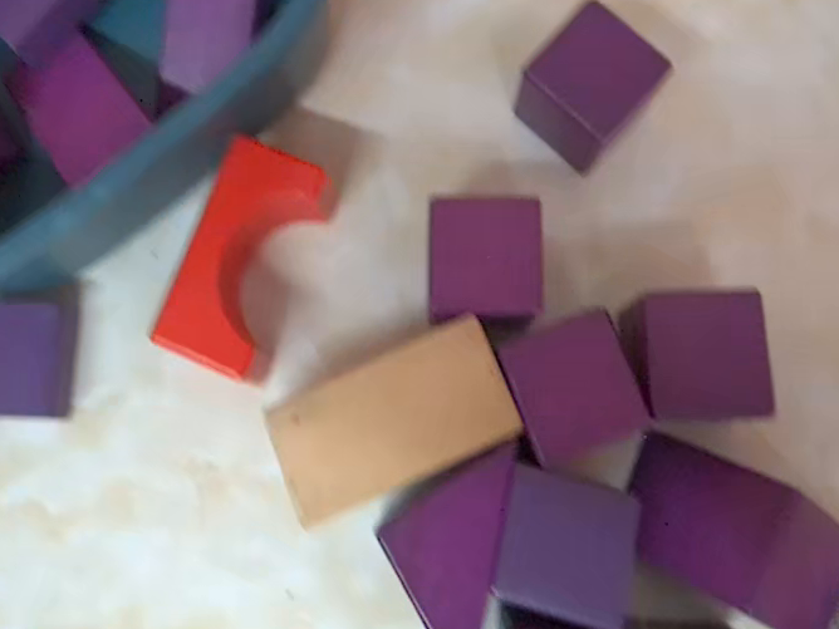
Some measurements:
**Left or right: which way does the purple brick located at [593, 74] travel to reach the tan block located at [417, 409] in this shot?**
left

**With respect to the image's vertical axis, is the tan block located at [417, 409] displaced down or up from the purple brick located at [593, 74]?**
down

